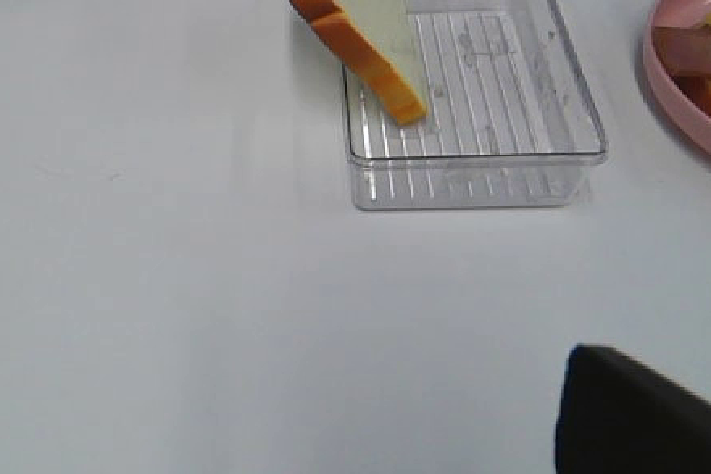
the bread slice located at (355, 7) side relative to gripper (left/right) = Right.
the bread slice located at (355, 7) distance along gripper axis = 35.4 centimetres.
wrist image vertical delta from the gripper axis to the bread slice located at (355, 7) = Up 1.3 centimetres.
